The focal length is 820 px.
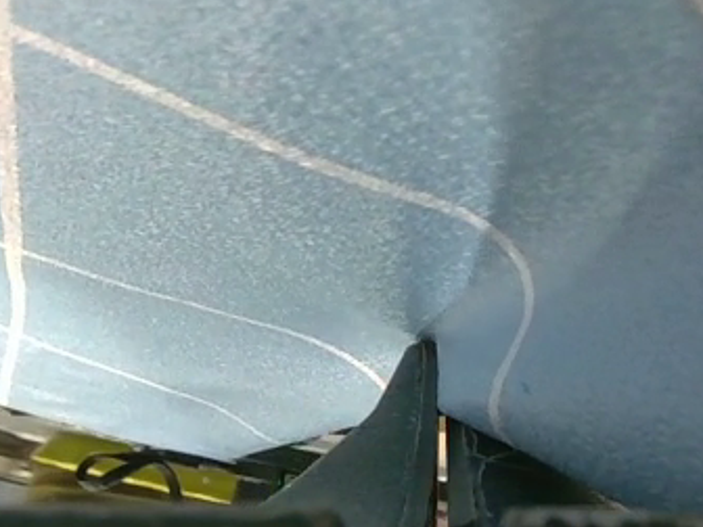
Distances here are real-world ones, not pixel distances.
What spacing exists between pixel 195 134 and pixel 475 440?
50 mm

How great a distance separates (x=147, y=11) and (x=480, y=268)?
0.055 meters

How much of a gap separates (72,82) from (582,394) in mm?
70

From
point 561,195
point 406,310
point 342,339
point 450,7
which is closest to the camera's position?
point 450,7

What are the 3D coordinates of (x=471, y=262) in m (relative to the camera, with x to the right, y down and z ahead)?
(0.017, 0.000, 0.114)

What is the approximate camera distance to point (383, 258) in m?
0.120

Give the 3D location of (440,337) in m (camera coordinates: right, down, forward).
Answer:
(0.015, 0.013, 0.137)

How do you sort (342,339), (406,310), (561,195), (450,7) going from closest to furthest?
(450,7)
(561,195)
(406,310)
(342,339)

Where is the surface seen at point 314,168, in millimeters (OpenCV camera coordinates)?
(-4, -12, 101)

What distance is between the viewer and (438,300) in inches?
5.08

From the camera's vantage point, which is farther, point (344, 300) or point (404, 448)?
point (344, 300)

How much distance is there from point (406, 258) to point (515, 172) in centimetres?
3.2

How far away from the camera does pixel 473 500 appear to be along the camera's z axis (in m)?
0.079

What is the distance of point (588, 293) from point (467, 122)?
28mm

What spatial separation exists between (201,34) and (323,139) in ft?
0.061

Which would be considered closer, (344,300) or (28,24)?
(28,24)

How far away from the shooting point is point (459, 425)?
103 millimetres

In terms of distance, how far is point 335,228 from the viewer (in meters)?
0.115

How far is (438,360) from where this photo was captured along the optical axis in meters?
0.133

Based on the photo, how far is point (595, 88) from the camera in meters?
0.073

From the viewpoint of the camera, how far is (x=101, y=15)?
0.085 meters

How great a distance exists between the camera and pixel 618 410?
0.093m
